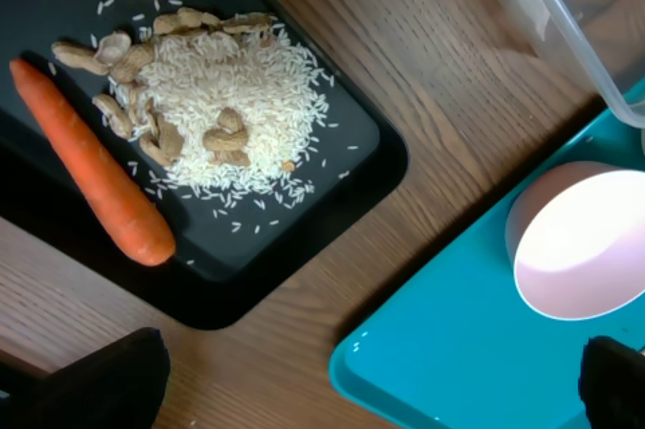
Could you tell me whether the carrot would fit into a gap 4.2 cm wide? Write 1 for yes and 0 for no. 1
